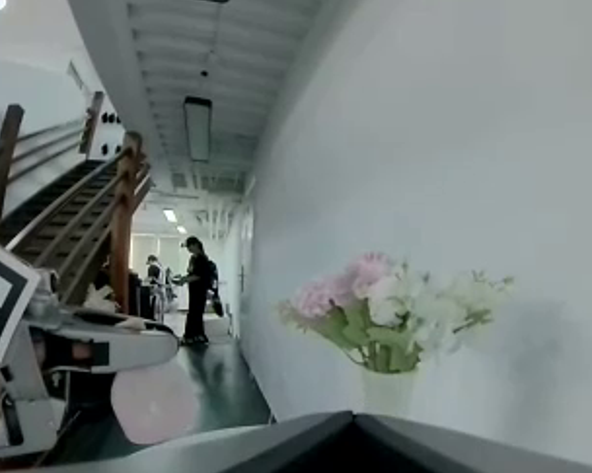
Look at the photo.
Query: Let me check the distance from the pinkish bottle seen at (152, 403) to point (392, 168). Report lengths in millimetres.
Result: I'd say 671 millimetres.
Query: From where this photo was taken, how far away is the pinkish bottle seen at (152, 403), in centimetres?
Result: Close to 22.7 centimetres.
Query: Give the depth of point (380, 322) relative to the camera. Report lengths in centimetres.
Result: 22.9 centimetres or so.
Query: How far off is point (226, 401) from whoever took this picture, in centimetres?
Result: It's roughly 240.6 centimetres from the lens.
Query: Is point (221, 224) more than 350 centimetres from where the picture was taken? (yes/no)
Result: yes
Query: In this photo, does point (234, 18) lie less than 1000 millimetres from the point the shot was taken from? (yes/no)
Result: no
